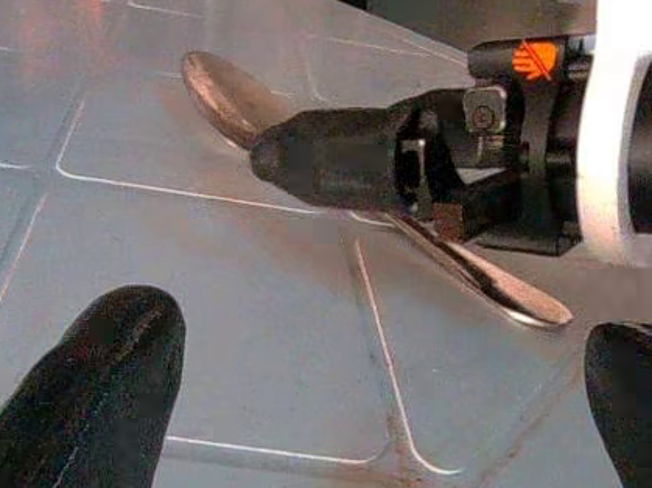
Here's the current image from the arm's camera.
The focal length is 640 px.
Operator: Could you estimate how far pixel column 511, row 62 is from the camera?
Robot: ~6.5 inches
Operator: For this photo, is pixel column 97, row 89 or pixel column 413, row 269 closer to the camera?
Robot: pixel column 413, row 269
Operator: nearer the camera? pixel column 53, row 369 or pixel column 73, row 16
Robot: pixel column 53, row 369
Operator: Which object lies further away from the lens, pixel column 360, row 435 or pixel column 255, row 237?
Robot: pixel column 255, row 237
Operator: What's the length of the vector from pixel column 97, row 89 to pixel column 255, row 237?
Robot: ~5.2 inches
